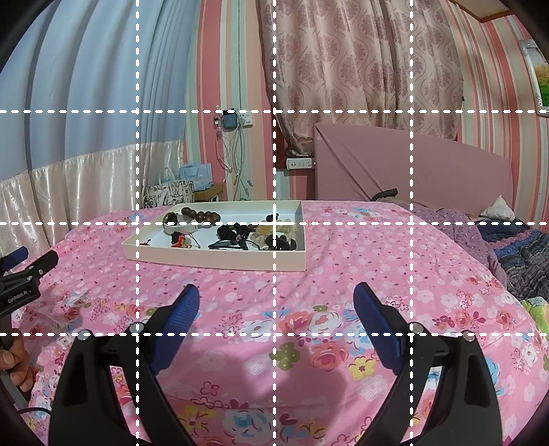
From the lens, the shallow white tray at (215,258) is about 11.7 inches away.
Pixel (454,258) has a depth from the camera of 10.6 inches.
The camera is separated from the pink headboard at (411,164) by 40.2 inches.
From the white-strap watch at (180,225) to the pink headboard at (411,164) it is 48.1 inches.
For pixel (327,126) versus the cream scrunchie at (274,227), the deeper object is pixel (327,126).
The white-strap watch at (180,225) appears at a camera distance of 16.8 inches.
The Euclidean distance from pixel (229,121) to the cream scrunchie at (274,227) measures 37.6 inches.
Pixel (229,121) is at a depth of 42.3 inches.
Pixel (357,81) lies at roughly 35.9 inches from the camera.
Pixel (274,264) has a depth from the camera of 11.4 inches.
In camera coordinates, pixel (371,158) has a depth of 40.6 inches.
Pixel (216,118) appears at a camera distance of 42.7 inches.
